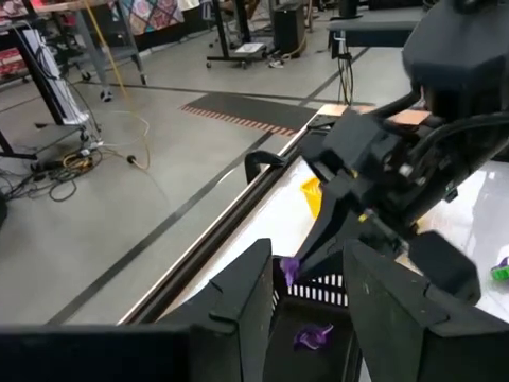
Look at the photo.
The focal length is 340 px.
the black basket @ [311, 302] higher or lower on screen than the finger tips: Lower.
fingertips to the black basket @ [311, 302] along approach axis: 212 mm.
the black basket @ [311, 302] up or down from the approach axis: Down.
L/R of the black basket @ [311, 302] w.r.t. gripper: Right.
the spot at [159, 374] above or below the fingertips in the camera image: Below.
